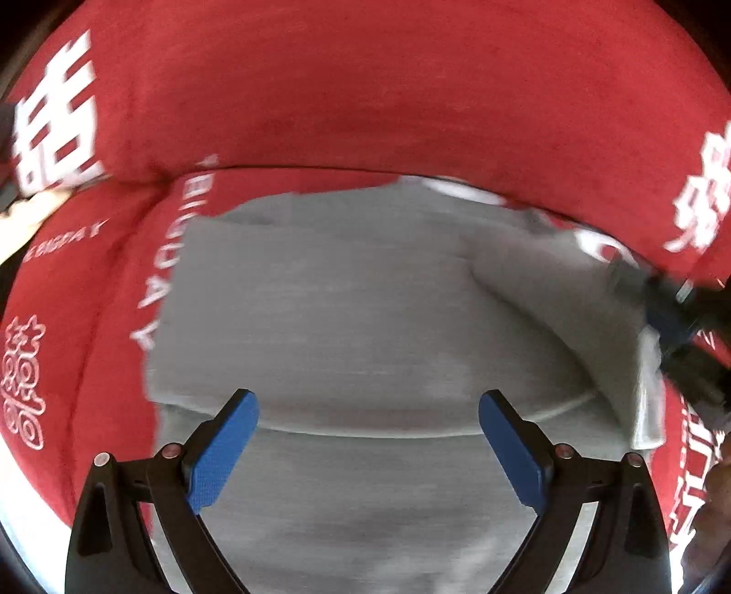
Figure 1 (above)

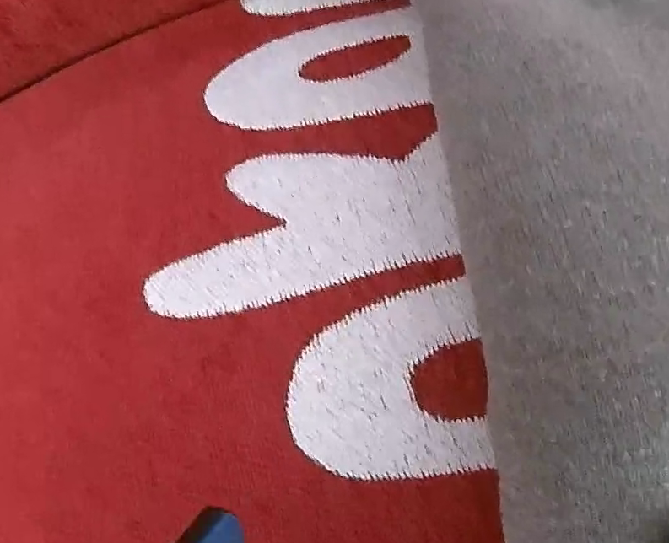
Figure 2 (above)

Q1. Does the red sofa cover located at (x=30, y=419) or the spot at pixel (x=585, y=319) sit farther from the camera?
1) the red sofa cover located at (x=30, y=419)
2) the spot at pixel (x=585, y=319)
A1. 1)

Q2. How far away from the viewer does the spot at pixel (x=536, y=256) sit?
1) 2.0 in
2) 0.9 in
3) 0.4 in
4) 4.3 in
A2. 4)

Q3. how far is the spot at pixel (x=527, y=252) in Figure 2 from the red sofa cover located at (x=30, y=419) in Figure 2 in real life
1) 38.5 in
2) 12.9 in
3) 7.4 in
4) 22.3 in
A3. 3)

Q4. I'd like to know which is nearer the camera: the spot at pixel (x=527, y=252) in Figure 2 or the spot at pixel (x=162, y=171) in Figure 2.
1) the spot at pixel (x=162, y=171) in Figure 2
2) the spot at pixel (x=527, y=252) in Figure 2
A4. 2)

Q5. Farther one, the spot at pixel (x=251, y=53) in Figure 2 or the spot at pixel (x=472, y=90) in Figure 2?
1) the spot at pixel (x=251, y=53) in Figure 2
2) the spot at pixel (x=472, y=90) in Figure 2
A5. 1)

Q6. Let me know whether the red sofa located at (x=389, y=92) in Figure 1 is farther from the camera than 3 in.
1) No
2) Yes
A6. 2)

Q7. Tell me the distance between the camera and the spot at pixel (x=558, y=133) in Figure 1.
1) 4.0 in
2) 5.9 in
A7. 2)

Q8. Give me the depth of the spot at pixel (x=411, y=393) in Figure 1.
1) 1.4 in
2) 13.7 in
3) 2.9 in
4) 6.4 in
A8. 4)

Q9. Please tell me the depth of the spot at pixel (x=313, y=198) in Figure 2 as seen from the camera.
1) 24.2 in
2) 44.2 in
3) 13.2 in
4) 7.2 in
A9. 4)

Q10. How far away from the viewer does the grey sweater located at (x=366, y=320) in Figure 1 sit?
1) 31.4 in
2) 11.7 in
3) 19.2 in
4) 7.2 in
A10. 4)

